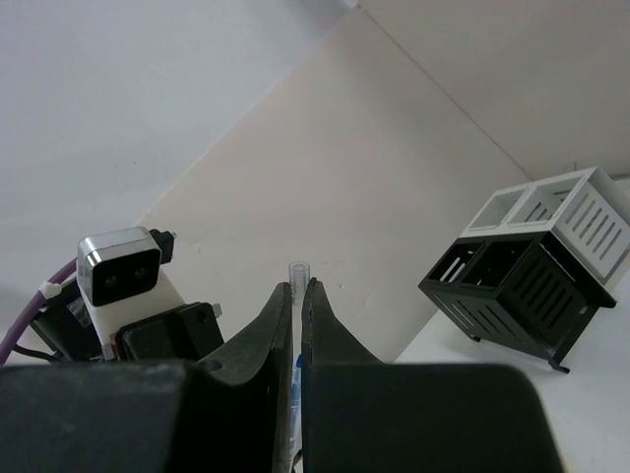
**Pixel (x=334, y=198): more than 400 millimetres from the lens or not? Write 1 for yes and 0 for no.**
1

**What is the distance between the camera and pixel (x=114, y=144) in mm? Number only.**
750

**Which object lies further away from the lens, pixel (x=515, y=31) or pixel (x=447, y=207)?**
pixel (x=447, y=207)

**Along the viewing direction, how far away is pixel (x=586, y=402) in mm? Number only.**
400

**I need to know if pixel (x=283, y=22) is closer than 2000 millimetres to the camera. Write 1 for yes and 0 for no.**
1

